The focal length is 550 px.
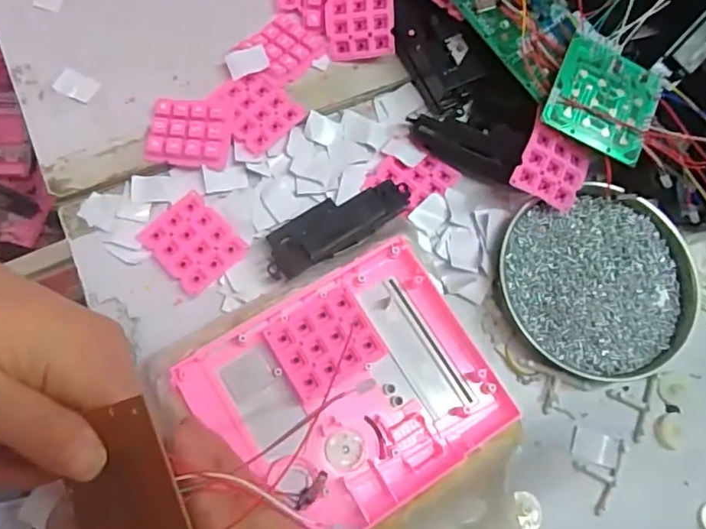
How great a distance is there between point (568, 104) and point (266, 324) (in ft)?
0.80

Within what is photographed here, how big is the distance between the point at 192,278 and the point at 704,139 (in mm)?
360

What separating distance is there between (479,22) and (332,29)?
107mm

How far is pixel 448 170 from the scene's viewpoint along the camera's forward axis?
407 mm

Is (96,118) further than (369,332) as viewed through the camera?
Yes

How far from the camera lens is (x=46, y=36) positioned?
1.335 ft

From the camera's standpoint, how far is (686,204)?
397 mm

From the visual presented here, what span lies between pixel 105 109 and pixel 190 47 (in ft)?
0.26

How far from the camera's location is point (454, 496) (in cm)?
32.4

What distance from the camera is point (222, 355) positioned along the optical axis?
32.9 cm

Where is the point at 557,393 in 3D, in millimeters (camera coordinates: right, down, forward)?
(138, 87, 375)

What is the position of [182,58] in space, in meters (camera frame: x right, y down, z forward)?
(-0.129, -0.155, 0.410)

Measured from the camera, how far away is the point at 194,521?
7.22 inches

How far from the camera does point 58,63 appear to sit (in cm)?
40.0

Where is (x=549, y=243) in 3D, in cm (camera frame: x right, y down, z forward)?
(13.9, -1.5, 39.3)

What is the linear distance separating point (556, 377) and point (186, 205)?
278 millimetres

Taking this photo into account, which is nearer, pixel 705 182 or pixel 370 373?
pixel 370 373

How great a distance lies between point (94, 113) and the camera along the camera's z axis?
1.276 ft

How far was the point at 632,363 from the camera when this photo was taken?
1.200ft

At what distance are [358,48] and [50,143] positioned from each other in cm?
23.2

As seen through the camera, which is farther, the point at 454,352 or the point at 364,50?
the point at 364,50
